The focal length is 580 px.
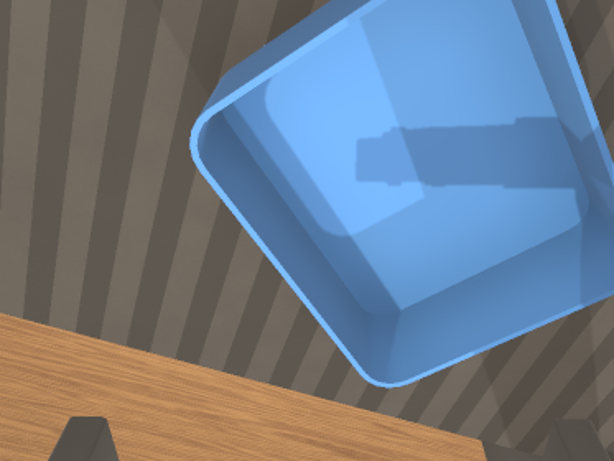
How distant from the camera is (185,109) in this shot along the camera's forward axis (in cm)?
26.1

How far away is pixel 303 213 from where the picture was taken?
27.9 centimetres

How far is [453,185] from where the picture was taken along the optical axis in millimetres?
269

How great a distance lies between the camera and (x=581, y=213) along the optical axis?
0.897 ft

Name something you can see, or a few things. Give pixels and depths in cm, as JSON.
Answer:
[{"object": "bin", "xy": [425, 158], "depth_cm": 26.4}]

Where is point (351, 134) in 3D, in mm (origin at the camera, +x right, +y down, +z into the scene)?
(20, -41, 260)

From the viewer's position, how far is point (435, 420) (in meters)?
0.347

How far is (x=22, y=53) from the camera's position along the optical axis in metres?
0.252

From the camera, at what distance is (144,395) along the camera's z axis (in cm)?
150.7

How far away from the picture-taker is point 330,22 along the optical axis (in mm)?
198

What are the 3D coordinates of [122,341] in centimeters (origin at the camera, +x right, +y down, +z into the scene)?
(-10.3, 6.3, 32.4)
